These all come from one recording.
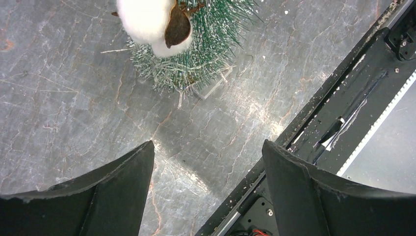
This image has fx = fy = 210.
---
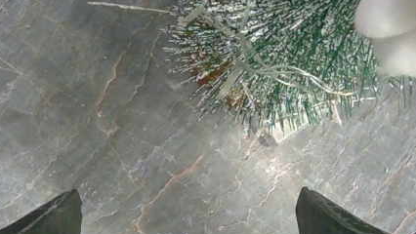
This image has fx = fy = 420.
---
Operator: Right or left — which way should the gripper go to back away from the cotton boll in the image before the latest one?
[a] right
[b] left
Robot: [a] right
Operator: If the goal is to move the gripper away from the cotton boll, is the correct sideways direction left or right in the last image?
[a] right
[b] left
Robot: [b] left
